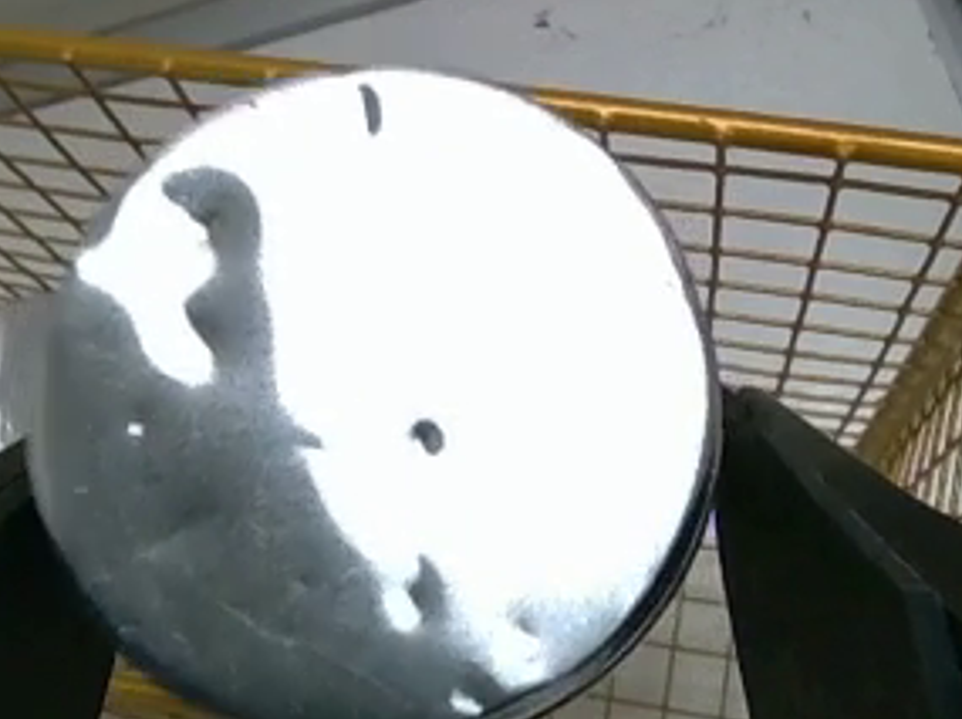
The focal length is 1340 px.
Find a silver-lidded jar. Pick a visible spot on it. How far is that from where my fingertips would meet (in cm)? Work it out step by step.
Where the fingertips would meet: at (425, 422), depth: about 14.9 cm
Silver-lidded jar: at (379, 416), depth: about 10.9 cm
Ahead = object depth - fingertip depth = 10.9 - 14.9 = -4.0 cm
Right of the fingertips: about -0.2 cm
Down from the fingertips: about -0.6 cm
Distance = sqrt(ahead^2 + right^2 + down^2) = sqrt((-4.0)^2 + (-0.2)^2 + (-0.6)^2) = 4.0 cm
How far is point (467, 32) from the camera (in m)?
0.447
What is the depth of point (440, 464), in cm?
10.8
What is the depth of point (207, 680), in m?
0.104
